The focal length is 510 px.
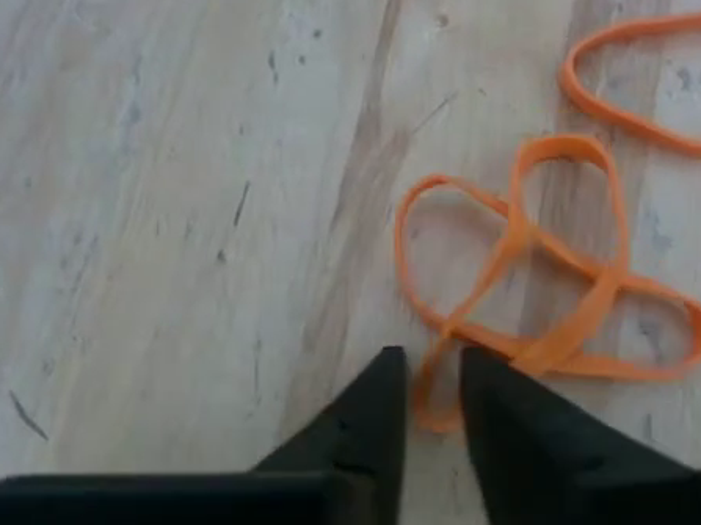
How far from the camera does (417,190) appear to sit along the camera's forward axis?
0.392ft

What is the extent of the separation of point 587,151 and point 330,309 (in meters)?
0.071

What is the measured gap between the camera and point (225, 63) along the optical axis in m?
0.131

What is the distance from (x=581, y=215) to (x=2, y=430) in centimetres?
13.8

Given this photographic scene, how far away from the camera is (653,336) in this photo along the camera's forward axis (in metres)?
0.108

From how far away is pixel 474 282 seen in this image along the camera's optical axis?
11.4 centimetres

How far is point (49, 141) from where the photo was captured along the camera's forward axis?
0.130 metres

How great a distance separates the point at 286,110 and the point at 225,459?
0.082 metres

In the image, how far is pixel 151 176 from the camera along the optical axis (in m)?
0.126

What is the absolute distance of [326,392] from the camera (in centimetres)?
11.1

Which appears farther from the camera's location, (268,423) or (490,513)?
(268,423)

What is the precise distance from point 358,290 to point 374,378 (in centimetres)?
3.1

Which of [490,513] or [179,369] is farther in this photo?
[179,369]

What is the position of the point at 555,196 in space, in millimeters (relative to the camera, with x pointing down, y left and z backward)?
(-15, -48, -116)

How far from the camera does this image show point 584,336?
0.106 m

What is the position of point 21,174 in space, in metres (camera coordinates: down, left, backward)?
(-0.021, 0.079, -0.129)

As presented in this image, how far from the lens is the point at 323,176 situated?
0.122 meters

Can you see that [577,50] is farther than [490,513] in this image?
Yes

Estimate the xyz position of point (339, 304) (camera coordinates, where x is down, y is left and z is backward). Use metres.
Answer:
(0.010, 0.002, -0.115)

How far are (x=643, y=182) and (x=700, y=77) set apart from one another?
0.033 meters

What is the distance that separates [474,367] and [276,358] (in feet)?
0.146
